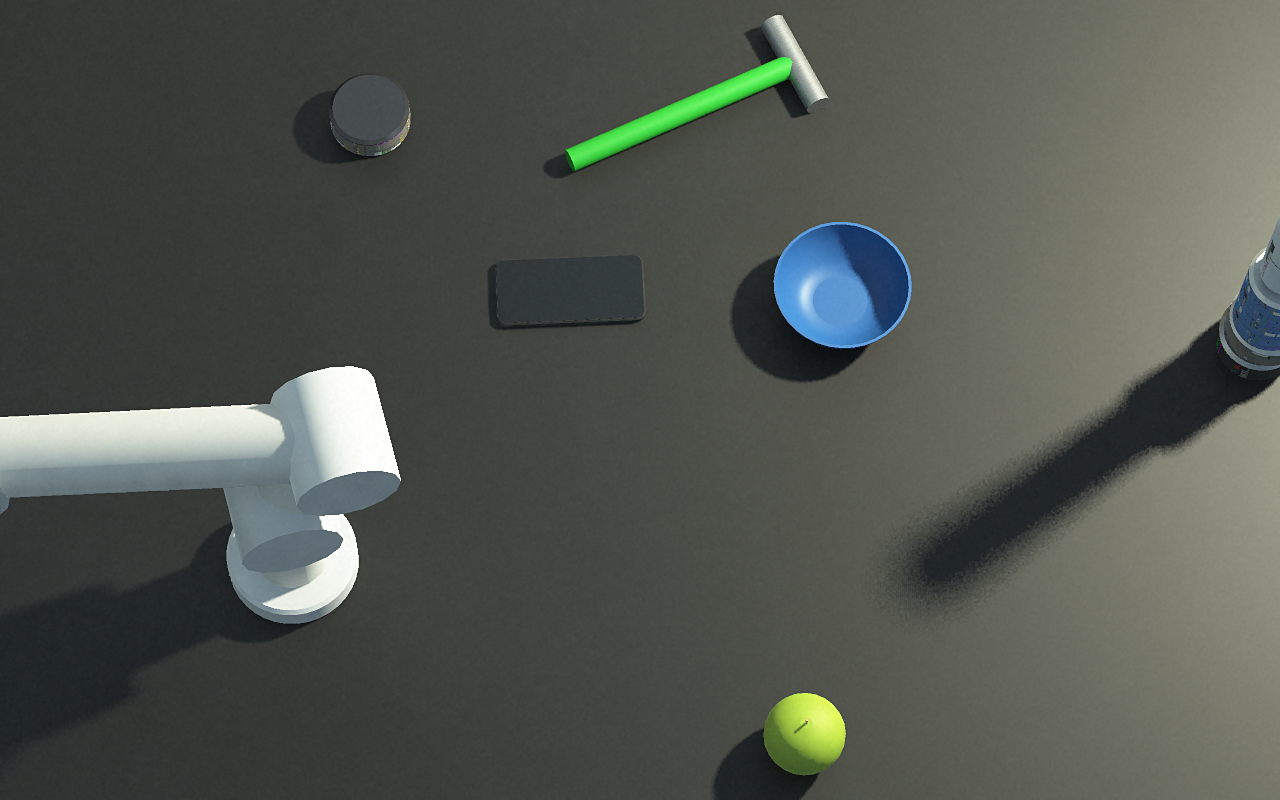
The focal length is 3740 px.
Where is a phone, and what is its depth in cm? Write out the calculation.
Pixel: (569, 290)
Opposite edges: (495, 293), (644, 287)
Size in the image = sqrt((644 - 495)^2 + (293 - 287)^2) = 149 px
Actual size ≈ 15.5 cm
Depth = focal length * actual size / size in the image = 3740 * 15.5 / 149 = 389.1 cm
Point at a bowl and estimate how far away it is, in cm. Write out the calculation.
Pixel: (842, 285)
Opposite edges: (774, 285), (911, 285)
Size in the image = 911 - 774 = 137 px
Actual size ≈ 14.2 cm
Depth = focal length * actual size / size in the image = 3740 * 14.2 / 137 = 387.6 cm
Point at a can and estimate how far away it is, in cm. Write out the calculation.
Pixel: (370, 114)
Opposite edges: (370, 73), (370, 155)
Size in the image = 155 - 73 = 82 px
Actual size ≈ 9.0 cm
Depth = focal length * actual size / size in the image = 3740 * 9.0 / 82 = 410.5 cm
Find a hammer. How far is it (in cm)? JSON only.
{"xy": [713, 98], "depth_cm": 396.5}
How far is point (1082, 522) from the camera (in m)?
3.816
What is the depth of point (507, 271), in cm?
390.4
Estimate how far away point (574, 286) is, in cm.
389.9
